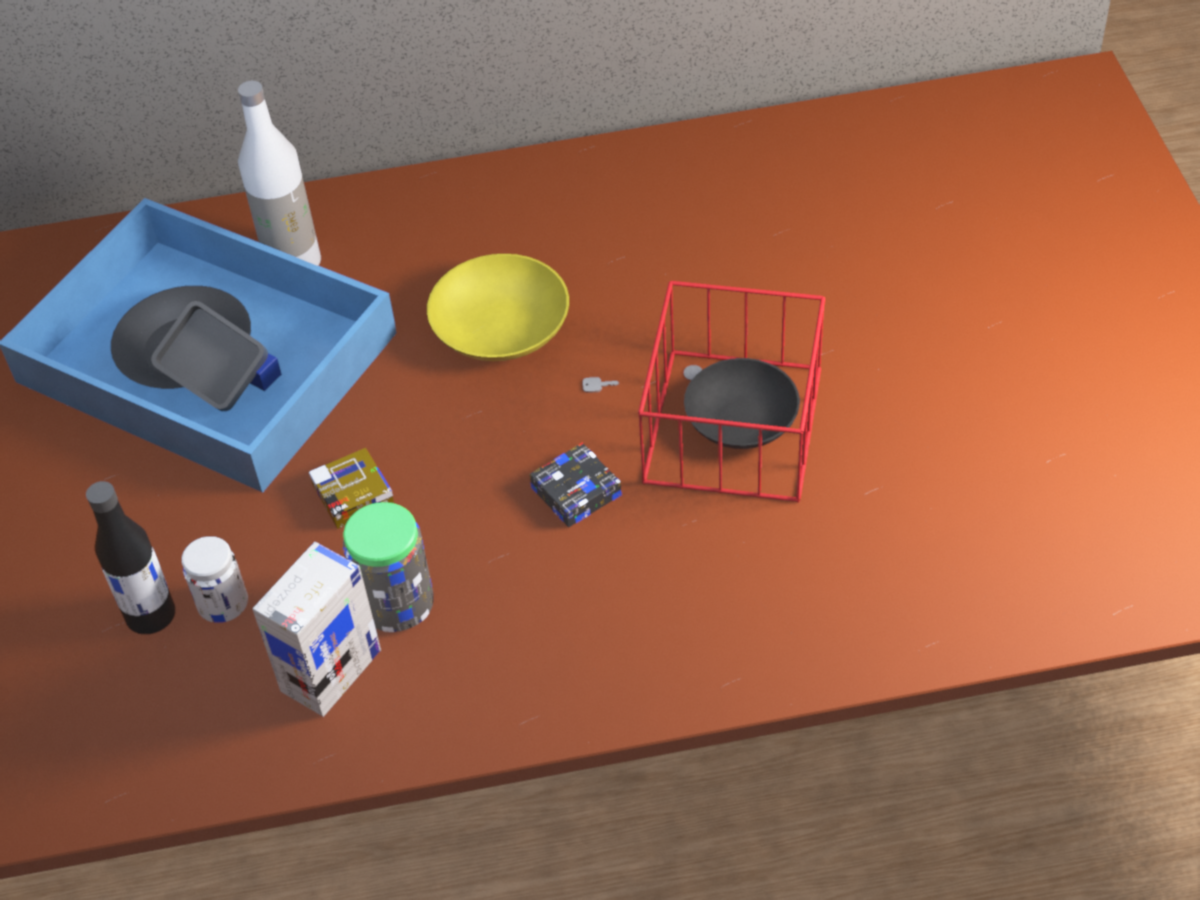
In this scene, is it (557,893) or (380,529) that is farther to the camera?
(557,893)

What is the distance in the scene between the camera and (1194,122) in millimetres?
3924

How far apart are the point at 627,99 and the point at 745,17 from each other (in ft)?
0.686

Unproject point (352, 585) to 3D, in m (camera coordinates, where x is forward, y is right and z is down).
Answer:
(2.051, -0.268, 0.147)

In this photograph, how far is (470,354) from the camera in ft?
7.873

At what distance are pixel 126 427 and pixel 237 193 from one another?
44.6 cm

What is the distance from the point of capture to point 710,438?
230.0cm

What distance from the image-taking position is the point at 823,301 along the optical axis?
7.555 feet

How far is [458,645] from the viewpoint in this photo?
7.127 ft

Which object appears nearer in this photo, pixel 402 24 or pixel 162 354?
pixel 162 354

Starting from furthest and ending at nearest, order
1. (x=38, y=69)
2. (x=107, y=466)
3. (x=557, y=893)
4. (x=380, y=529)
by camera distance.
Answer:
(x=557, y=893) → (x=38, y=69) → (x=107, y=466) → (x=380, y=529)

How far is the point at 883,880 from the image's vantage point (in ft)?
9.453

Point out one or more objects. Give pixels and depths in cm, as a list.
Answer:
- bottle (129, 564): 210.2 cm
- jar (214, 579): 214.4 cm

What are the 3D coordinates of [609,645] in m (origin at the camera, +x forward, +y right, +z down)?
(2.161, 0.011, 0.223)

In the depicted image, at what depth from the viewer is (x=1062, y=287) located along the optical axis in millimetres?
2480

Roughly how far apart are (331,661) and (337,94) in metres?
0.931

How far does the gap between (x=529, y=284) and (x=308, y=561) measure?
61.3 cm

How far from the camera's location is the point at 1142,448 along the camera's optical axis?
2.302 metres
